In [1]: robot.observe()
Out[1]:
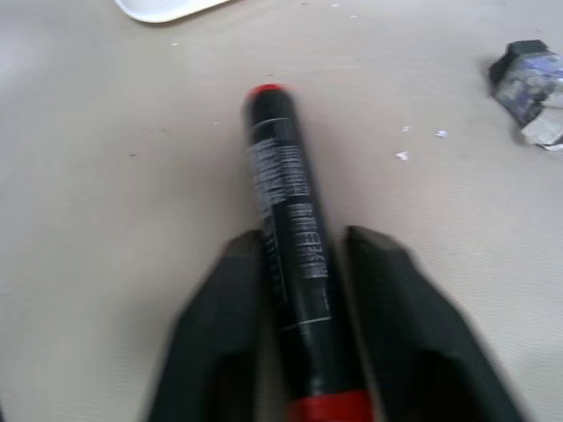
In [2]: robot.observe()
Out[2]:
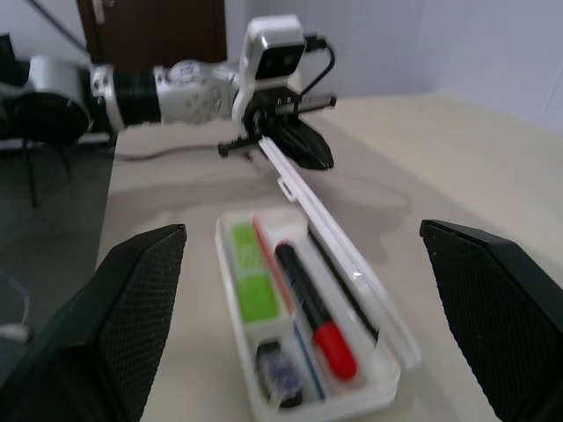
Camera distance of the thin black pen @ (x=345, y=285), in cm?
around 27.6 cm

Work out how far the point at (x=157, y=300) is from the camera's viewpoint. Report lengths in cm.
around 7.7 cm

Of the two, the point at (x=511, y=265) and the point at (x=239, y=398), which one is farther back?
the point at (x=239, y=398)

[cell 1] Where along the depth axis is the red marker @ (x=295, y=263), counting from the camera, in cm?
around 8.6 cm

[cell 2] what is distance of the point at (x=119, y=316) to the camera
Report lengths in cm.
around 6.1 cm

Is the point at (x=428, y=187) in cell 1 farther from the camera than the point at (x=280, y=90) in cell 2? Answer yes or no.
no

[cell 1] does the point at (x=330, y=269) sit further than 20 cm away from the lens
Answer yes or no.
no

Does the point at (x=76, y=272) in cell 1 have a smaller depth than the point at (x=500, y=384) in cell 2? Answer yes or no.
no

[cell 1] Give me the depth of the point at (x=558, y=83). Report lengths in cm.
around 11.2 cm

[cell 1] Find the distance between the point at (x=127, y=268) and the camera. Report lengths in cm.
around 10.2 cm

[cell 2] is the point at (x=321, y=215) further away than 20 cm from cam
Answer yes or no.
yes

